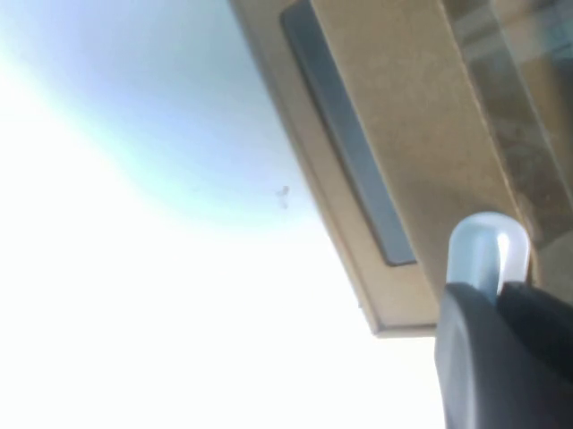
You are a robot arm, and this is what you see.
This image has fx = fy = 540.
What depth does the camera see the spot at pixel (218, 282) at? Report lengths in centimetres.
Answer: approx. 32.0 cm
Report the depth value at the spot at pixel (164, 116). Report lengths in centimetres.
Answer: approx. 31.3 cm
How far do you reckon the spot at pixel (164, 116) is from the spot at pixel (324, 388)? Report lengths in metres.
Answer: approx. 0.207 m
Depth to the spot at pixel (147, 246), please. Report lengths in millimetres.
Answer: approx. 292 mm
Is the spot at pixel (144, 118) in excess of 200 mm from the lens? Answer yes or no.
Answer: yes
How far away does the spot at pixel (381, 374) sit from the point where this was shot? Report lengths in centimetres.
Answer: approx. 41.6 cm
